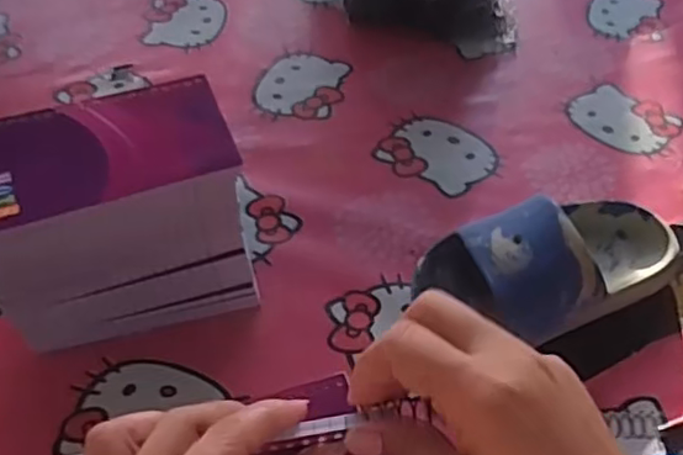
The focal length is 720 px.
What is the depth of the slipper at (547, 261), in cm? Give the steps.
Edge pixels: (413, 293), (679, 247)
Real size across the view ≈ 16.6 cm
Apparent size = √((679 - 413)² + (293 - 247)²) = 270 px
Distance from the camera = focal length · real size / apparent size = 720 · 16.6 / 270 = 44.3 cm
